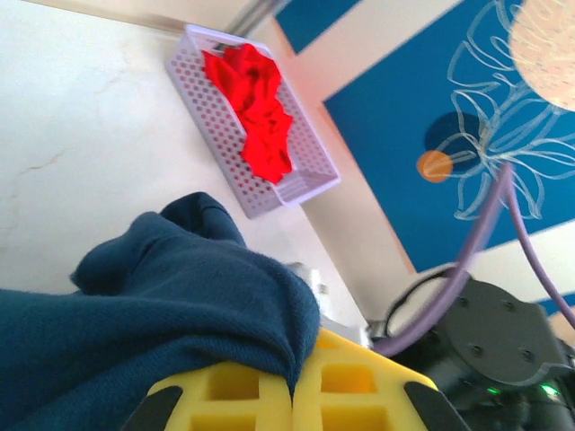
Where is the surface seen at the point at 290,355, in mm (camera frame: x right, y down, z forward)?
(1, 27, 69)

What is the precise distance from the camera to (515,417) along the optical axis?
223mm

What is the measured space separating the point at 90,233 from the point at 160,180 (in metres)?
0.13

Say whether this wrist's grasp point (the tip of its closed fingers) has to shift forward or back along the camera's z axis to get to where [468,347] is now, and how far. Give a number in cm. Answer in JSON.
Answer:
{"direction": "forward", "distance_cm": 8.5}

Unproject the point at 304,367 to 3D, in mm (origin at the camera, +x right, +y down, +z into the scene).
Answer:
(3, 30, 70)

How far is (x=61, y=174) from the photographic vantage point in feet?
1.29

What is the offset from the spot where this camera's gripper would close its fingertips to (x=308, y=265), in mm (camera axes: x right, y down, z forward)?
(38, 62, 585)

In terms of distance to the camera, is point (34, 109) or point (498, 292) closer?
point (498, 292)

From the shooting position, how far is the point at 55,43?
17.96 inches

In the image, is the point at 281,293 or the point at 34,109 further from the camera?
the point at 34,109

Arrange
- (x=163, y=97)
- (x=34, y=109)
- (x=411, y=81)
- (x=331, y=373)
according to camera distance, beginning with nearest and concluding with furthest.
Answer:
(x=331, y=373)
(x=34, y=109)
(x=163, y=97)
(x=411, y=81)

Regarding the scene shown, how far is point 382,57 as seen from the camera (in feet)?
2.19

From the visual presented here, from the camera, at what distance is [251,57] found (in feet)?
2.25

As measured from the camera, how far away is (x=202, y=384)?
0.210 feet

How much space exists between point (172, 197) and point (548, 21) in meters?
0.63

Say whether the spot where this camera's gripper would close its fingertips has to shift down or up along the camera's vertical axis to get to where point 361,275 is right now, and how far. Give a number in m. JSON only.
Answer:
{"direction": "down", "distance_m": 0.103}

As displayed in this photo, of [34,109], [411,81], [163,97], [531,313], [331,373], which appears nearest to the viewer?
[331,373]

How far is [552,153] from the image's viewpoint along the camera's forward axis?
58.3 cm

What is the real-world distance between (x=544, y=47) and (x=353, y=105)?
0.32m

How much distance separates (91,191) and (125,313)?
39.1 centimetres

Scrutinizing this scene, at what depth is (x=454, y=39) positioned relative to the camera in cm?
60.8

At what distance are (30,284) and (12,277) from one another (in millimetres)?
15

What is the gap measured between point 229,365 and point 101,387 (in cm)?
3.0

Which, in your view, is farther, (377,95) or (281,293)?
(377,95)

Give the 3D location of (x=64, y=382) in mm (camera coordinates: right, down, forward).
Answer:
(-52, 39, 81)

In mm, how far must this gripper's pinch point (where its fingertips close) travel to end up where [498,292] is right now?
160

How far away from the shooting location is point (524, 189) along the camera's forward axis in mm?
616
